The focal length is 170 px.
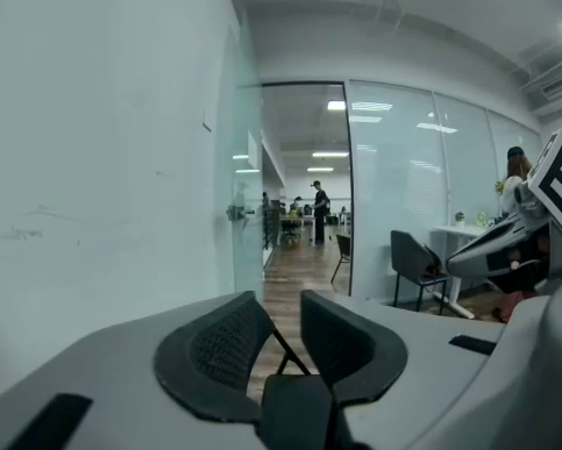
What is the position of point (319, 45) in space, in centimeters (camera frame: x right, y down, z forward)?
(45.6, -198.1, 136.6)

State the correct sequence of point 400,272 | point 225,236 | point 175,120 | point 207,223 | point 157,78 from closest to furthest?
point 157,78 < point 175,120 < point 207,223 < point 225,236 < point 400,272

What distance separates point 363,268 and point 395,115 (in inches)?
63.57

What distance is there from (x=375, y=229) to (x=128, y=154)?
72.15 inches

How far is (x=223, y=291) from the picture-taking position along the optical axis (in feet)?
3.236

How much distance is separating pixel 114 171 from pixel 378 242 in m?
1.902

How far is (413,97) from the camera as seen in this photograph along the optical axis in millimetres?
1400

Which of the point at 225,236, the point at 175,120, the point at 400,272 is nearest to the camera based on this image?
the point at 175,120

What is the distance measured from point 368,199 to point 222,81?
5.043 ft

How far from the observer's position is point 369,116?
1.488 meters

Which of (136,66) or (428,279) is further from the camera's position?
(428,279)

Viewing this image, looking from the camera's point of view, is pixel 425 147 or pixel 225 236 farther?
pixel 425 147

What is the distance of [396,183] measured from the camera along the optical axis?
1547 millimetres

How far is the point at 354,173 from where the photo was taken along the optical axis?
1.569 meters

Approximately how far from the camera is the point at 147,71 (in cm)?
31.5

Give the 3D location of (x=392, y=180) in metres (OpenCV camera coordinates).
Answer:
(1.110, -0.415, 1.548)

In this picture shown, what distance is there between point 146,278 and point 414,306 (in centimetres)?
222.8

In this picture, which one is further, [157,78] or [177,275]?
[177,275]

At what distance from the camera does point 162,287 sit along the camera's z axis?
0.488m

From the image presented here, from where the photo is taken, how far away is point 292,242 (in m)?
4.619

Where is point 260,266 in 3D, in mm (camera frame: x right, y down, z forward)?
(-186, 380, 1573)

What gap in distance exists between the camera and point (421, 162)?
1.496 m

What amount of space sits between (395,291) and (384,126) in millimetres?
1713
